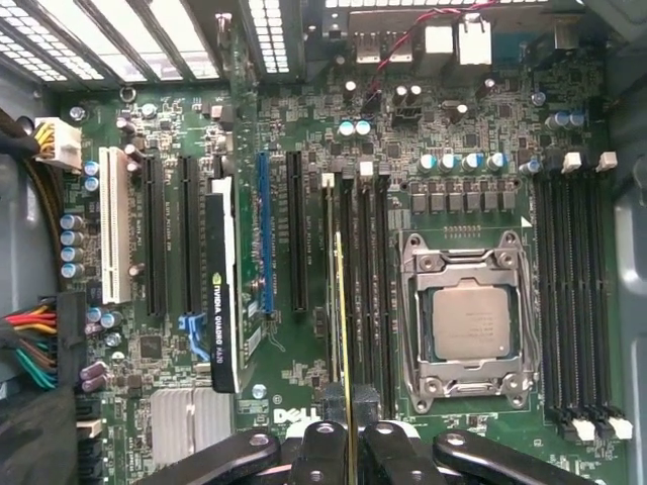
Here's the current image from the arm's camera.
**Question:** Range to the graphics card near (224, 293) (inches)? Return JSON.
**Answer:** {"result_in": 6.4}

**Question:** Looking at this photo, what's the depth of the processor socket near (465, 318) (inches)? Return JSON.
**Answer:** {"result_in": 8.9}

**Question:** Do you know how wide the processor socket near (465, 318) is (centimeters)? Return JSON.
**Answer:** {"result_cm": 4.4}

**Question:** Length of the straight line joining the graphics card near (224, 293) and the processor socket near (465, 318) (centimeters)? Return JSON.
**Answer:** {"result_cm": 13.8}

